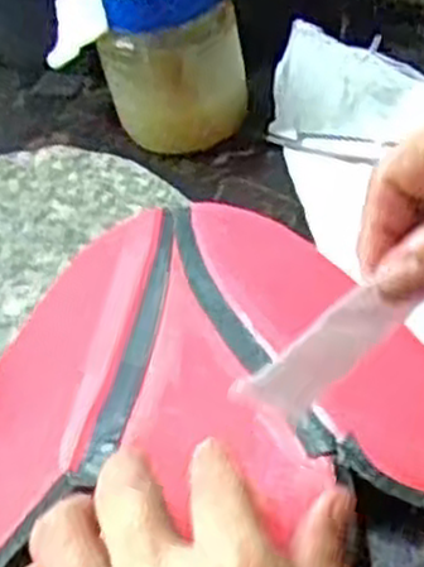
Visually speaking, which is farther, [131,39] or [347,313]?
[131,39]

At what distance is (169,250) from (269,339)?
0.266 feet

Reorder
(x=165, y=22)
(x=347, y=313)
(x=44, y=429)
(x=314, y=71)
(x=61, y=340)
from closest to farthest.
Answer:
(x=347, y=313)
(x=44, y=429)
(x=61, y=340)
(x=165, y=22)
(x=314, y=71)

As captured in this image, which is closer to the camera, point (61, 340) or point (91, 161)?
point (61, 340)

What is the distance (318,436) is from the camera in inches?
14.45

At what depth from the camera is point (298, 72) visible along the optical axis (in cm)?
60.1

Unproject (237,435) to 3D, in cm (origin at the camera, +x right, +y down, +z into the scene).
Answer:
(1.0, 5.7, 37.1)

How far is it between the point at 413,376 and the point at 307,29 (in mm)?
290

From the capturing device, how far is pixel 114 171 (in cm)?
53.0

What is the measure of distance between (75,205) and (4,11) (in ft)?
0.848

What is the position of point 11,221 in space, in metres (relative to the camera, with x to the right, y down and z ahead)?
(-0.098, -0.030, 0.511)

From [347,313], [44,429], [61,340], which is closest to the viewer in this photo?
[347,313]

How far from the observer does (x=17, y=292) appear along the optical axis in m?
0.468

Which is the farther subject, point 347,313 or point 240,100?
point 240,100

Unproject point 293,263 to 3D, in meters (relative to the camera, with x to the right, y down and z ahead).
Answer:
(0.036, -0.009, 0.438)

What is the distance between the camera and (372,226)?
325 millimetres

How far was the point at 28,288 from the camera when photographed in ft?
1.538

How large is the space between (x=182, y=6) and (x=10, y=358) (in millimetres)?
203

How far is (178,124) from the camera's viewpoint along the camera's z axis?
563 millimetres

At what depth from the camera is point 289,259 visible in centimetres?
44.1

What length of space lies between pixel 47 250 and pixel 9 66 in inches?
9.06

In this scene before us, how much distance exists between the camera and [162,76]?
54.4cm

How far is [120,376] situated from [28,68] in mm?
319
